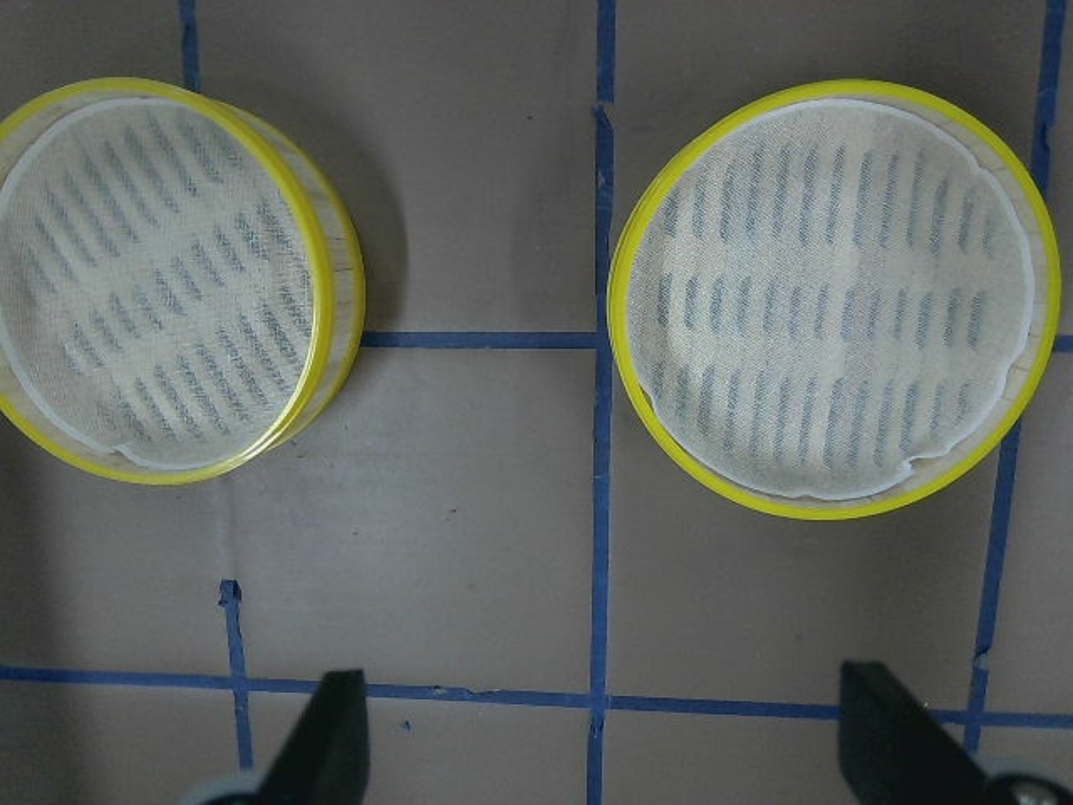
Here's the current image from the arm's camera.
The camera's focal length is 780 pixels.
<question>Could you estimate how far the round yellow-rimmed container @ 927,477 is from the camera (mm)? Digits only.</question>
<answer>412</answer>
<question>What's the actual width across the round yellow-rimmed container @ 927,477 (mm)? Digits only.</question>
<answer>218</answer>
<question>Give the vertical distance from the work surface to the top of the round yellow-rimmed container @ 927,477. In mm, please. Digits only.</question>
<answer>60</answer>
